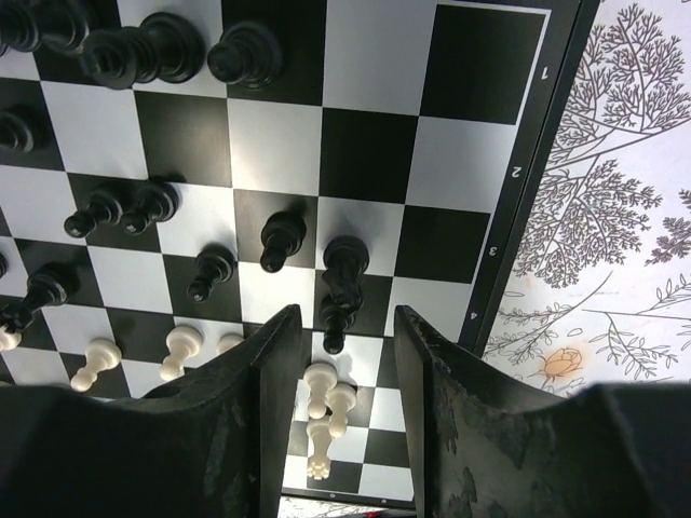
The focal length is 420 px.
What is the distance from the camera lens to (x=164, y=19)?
0.396 ft

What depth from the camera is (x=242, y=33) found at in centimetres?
11.9

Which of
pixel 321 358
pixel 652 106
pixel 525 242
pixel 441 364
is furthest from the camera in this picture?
pixel 321 358

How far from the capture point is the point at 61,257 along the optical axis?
0.579ft

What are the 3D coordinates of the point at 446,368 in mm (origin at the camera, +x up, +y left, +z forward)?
(-22, -20, 89)

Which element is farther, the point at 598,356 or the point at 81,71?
the point at 598,356

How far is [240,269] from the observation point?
0.173 metres

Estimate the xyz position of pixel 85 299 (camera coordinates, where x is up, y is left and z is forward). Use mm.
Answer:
(-16, 118, 187)

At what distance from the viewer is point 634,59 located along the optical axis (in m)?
0.138

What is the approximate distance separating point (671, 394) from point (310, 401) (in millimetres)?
167

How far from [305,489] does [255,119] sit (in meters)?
0.219

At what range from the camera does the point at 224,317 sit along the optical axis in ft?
0.615

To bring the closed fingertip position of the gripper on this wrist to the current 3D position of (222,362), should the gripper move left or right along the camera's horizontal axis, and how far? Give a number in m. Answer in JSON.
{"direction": "left", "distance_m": 0.027}

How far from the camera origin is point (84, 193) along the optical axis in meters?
0.160

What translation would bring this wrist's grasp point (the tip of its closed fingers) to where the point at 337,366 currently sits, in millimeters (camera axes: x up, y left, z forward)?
(-29, 4, 49)

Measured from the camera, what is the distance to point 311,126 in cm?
14.1

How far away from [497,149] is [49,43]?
0.140 metres

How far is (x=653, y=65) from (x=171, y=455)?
0.176 m

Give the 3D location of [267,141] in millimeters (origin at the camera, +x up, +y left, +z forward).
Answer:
(42, 28, 145)

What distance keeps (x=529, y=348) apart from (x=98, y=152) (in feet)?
0.669

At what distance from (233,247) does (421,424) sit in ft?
0.336

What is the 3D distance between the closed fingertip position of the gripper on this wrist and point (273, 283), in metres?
0.041

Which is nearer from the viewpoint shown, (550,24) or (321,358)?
(550,24)

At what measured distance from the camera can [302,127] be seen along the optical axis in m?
0.141

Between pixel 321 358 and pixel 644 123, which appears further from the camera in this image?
pixel 321 358

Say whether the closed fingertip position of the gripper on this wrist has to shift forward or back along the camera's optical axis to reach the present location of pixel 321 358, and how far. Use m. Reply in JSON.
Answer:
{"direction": "forward", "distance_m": 0.048}

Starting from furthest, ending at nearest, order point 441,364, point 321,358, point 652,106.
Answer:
1. point 321,358
2. point 652,106
3. point 441,364
